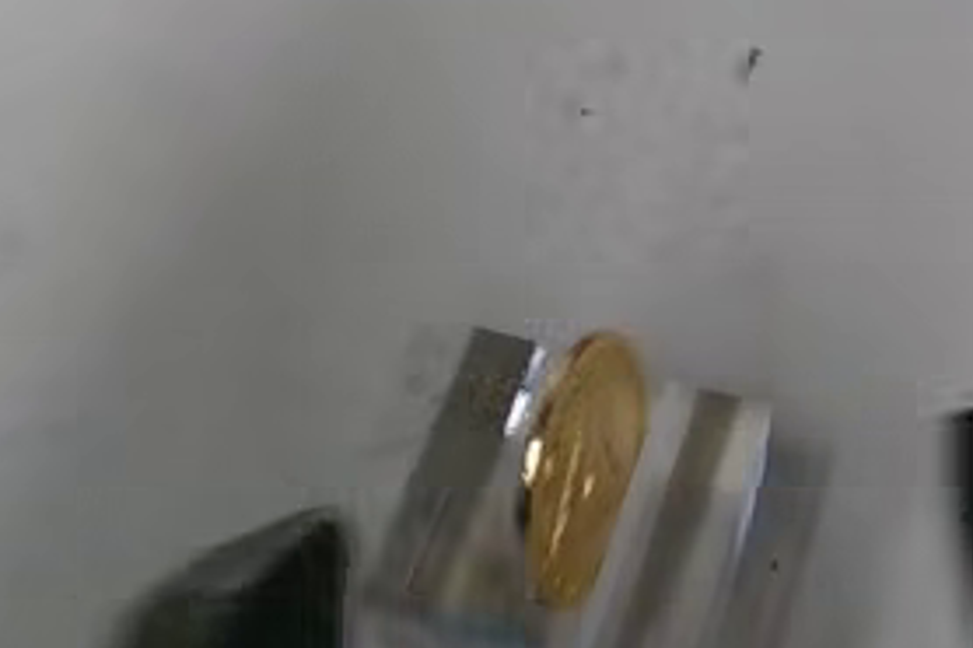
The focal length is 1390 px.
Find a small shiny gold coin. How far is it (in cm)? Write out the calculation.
Pixel: (579, 467)
Edges: (534, 597), (621, 337)
Size in pixels = √((621 - 534)² + (597 - 337)²) = 274 px
Physical size ≈ 2.5 cm
Depth = focal length · physical size / size in pixels = 1390 · 2.5 / 274 = 12.7 cm
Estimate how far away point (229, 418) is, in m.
0.139
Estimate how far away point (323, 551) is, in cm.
9.9
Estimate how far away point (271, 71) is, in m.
0.161
